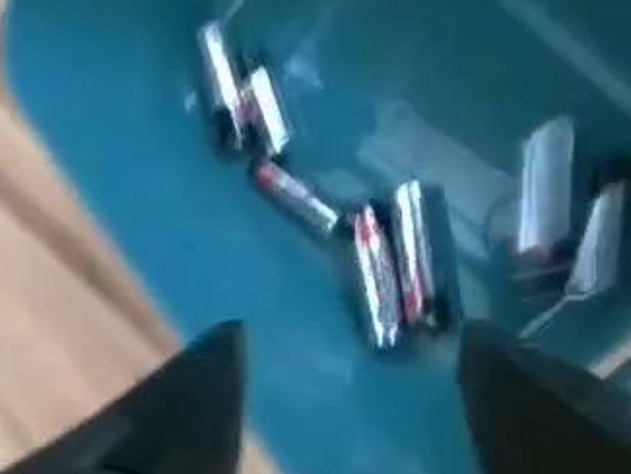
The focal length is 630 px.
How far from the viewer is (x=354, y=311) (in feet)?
0.748

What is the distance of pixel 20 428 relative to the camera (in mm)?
328

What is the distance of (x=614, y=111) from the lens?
196 millimetres

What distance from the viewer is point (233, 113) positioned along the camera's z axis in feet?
0.820

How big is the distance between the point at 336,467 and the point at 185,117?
6.34 inches

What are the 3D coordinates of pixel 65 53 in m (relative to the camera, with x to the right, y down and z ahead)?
(-0.090, -0.066, 0.224)

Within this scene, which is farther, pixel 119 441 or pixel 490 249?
pixel 490 249

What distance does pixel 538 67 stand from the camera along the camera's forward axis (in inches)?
8.11

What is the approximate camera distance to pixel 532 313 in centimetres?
20.8

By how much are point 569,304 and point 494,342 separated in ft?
0.399

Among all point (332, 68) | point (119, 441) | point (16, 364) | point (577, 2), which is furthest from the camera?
point (16, 364)

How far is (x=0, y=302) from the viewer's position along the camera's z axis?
33.4 centimetres

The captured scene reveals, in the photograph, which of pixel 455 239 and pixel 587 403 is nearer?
pixel 587 403

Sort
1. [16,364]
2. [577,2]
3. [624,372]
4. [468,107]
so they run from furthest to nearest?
[16,364] → [468,107] → [577,2] → [624,372]

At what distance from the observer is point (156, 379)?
0.261ft

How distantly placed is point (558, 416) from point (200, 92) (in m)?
0.223

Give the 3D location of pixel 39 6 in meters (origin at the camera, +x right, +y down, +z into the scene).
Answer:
(-0.095, -0.079, 0.213)

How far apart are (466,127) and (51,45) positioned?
14.8cm

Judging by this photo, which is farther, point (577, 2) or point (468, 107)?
point (468, 107)

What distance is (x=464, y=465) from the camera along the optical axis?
156 mm

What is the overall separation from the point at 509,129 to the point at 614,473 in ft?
0.537

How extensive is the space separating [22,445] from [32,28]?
0.732 feet

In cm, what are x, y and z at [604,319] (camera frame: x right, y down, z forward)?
(8.7, 2.5, 19.0)
